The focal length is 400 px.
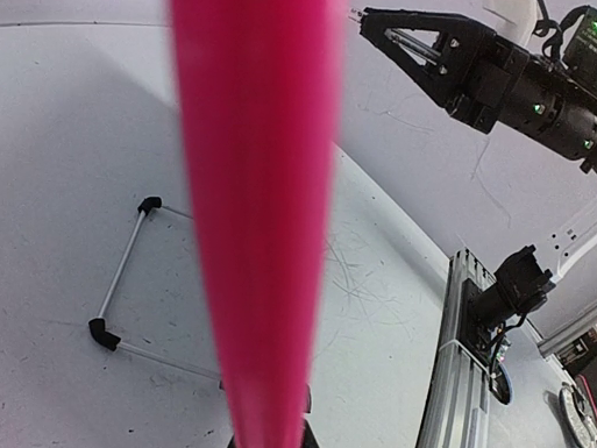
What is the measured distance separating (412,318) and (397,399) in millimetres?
144

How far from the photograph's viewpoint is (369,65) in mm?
712

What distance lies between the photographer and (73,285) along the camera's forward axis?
256mm

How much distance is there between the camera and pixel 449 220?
744 mm

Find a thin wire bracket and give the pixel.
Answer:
(123, 262)

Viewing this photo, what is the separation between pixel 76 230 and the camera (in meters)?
0.287

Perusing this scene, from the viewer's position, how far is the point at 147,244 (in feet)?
1.070

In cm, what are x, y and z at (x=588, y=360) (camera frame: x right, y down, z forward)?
(87.5, 40.1, 92.5)

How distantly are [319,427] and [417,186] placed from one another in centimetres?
55.3

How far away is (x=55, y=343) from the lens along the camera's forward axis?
21.9 centimetres

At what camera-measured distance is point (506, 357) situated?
593 mm

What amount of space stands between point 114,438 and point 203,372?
0.088m

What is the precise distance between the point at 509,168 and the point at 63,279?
28.07 inches

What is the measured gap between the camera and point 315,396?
1.051 ft

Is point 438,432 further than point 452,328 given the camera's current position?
No

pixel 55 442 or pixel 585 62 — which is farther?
pixel 585 62

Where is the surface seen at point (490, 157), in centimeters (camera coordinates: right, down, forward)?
(35.8, -12.3, 67.3)
